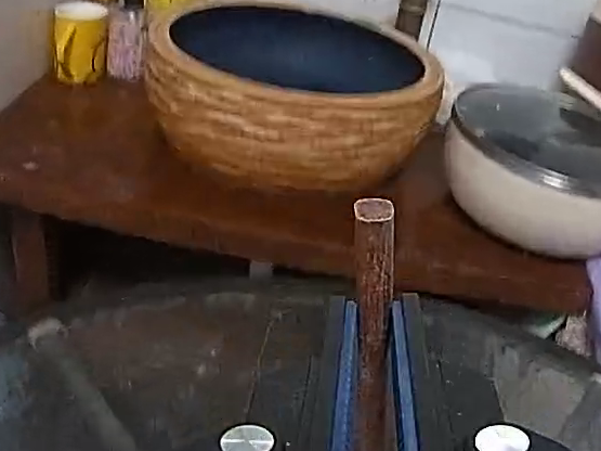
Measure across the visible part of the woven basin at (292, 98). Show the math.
Physical size: about 34.1 cm
Edge pixels: (144, 66), (425, 134)
Apparent size = sqrt((425 - 144)^2 + (134 - 66)^2) = 289 px
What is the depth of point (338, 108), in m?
0.695
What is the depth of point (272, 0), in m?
1.008
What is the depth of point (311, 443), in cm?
8.3
